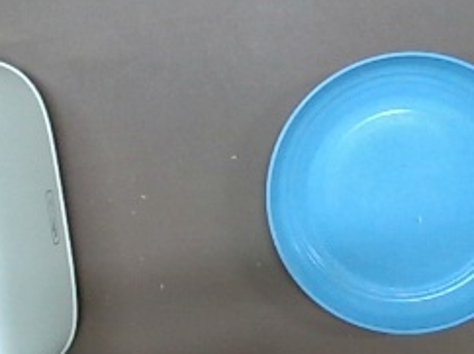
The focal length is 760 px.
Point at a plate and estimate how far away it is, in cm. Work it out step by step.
Location: (410, 173)
Edges: (409, 53), (409, 333)
Apparent size = 333 − 53 = 280 px
True size ≈ 19.9 cm
Distance from the camera = focal length × true size / apparent size = 760 × 19.9 / 280 = 54.0 cm
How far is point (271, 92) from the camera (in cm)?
54.7
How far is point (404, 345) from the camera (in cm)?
56.6
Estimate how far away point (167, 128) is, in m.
0.553
